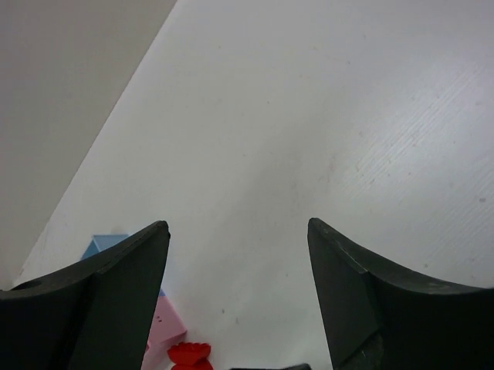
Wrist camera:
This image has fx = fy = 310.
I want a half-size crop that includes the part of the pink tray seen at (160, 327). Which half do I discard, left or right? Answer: Right.
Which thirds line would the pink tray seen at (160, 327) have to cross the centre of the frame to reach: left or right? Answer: Right.
